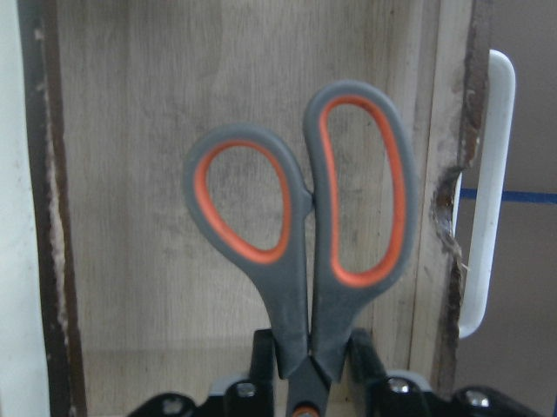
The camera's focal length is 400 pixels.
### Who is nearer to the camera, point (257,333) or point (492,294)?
Point (257,333)

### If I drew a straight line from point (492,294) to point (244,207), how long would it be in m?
0.288 meters

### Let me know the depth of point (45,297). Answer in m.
0.160 meters

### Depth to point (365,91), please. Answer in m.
0.138 meters

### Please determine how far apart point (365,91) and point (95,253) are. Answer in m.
0.187 meters

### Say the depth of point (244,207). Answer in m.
0.248 meters

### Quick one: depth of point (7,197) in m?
0.143 meters

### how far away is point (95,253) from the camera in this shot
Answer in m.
0.243 meters

